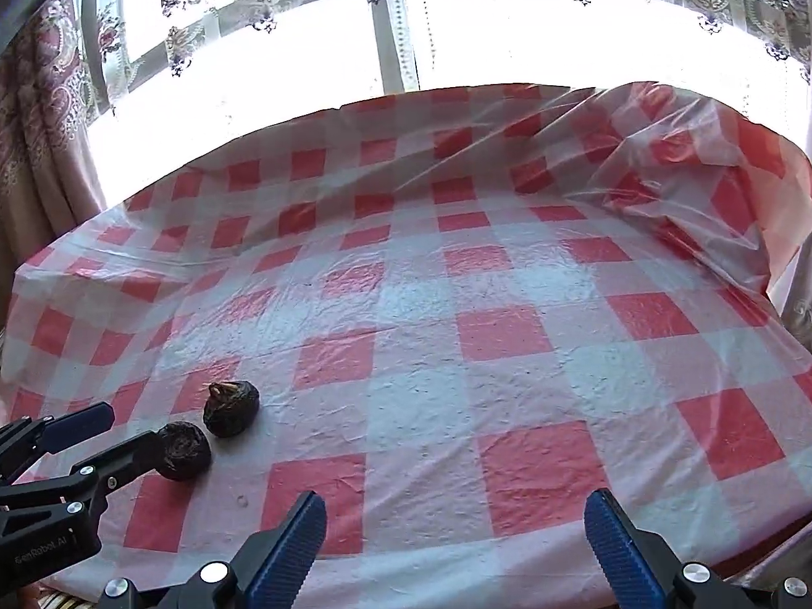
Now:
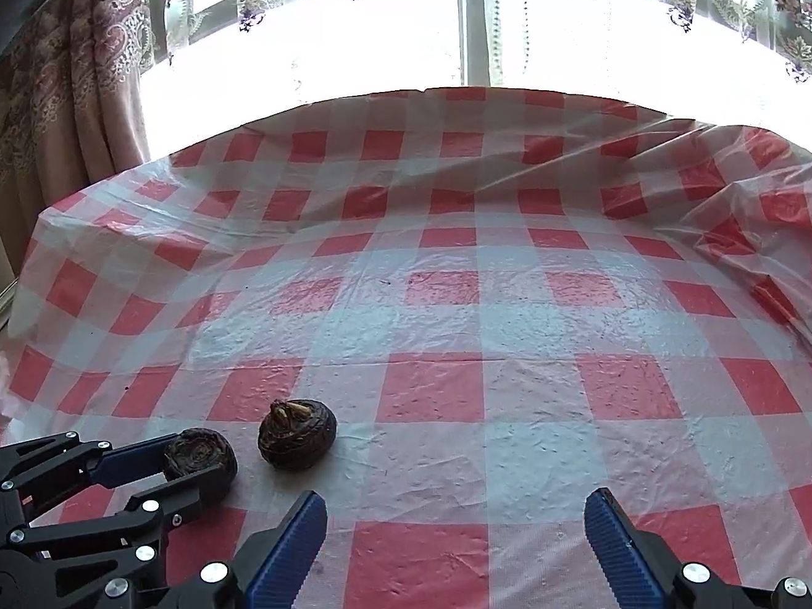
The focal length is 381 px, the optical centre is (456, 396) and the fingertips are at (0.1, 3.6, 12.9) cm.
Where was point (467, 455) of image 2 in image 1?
[355, 403]
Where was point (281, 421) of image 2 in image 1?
[216, 397]
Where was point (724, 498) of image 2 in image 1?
[592, 413]
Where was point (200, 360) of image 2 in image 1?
[164, 371]
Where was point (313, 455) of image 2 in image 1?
[241, 420]
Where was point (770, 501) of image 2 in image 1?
[648, 413]
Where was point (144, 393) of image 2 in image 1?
[122, 406]
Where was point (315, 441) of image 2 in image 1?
[240, 409]
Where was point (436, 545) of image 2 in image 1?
[327, 472]
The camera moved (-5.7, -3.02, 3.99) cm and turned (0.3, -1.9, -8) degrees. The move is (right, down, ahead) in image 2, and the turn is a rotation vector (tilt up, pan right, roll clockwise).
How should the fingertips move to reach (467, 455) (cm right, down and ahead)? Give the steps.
In image 1: (355, 403)
Lens distortion: small
With the camera's turn undone = (355, 403) rotated by (-0.3, 1.9, 8) degrees = (368, 392)
Parallax in x = 368 - 467 = -99 px
Pixels from centre = 368 - 456 = -88 px
Depth = (focal length × move right - pixels from centre × move ahead) / parallax = (381 × (-5.7) - (-88) × 3.99) / (-99) = (-2171.7 - (-351.12)) / (-99) = -1820.58 / (-99) = 18.4 cm
Right of the camera = (x - centre x) × depth / focal length = (467 - 456) × 18.4 / 381 = 0.5 cm
Down from the camera = (y - centre y) × depth / focal length = (455 - 396) × 18.4 / 381 = 2.8 cm
Offset = (right, down, depth) - fingertips = (0.5, 2.8, 18.4) - (0.1, 3.6, 12.9) = (0.4, -0.8, 5.5) cm
Would closing now pinch that exact spot? no
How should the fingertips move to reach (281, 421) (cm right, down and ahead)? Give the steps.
In image 1: (216, 397)
Lens distortion: too large to triangulate
Estimated depth ≈ 16.5 cm
Right of the camera ≈ -8.2 cm
Down from the camera ≈ 1.2 cm
Offset = (right, down, depth) - fingertips = (-8.2, 1.2, 16.5) - (0.1, 3.6, 12.9) = (-8.3, -2.4, 3.6) cm
Would closing now pinch that exact spot? no
